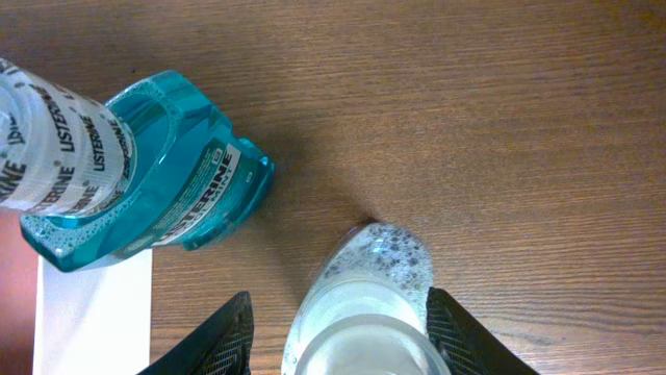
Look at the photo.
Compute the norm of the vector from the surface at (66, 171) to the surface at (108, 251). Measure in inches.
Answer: 1.9in
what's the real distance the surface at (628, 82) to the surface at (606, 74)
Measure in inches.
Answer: 0.7in
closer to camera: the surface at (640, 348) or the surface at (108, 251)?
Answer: the surface at (108, 251)
